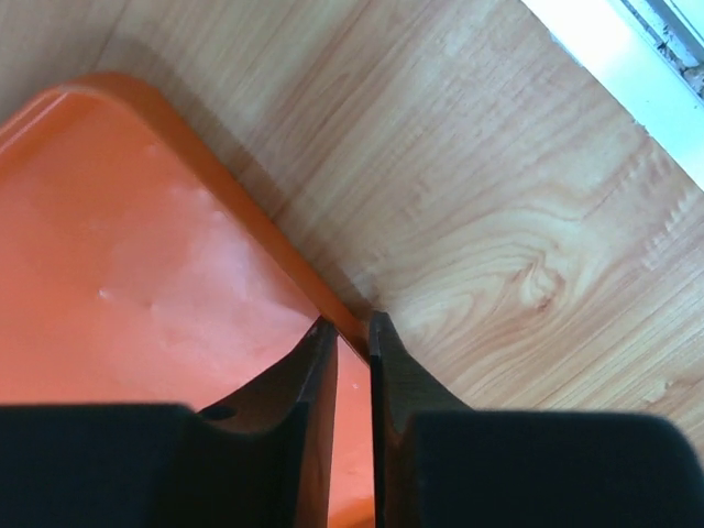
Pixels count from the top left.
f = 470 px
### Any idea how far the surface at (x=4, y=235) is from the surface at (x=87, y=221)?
1.0 inches.

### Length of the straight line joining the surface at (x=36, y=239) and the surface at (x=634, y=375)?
8.0 inches.

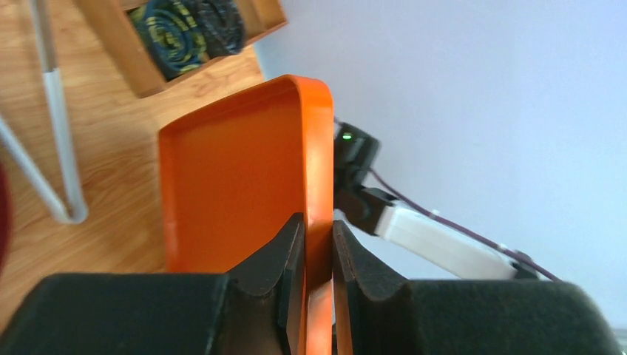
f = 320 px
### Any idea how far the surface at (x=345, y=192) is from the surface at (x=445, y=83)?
11.2 inches.

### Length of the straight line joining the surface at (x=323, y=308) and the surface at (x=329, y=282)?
0.4 inches.

